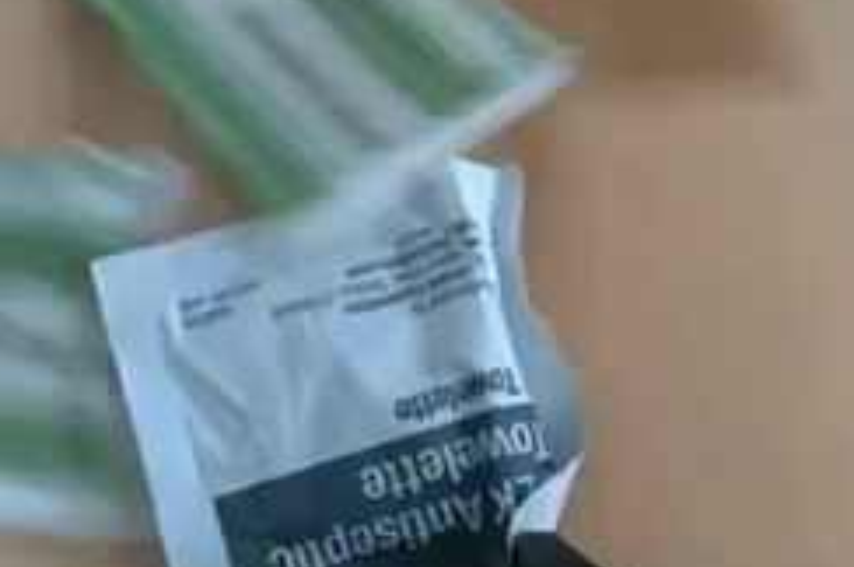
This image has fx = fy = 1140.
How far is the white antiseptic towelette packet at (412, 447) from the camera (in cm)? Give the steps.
Physical span ~ 4.4 cm
Endpoints: (159, 517), (578, 402)
Span in pixels = sqrt((578 - 159)**2 + (517 - 402)**2) = 434 px
Distance = focal length * physical span / span in pixels = 1140 * 4.4 / 434 = 11.6 cm
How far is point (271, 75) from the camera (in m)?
0.127
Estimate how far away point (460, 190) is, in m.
0.123
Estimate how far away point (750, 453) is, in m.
0.117
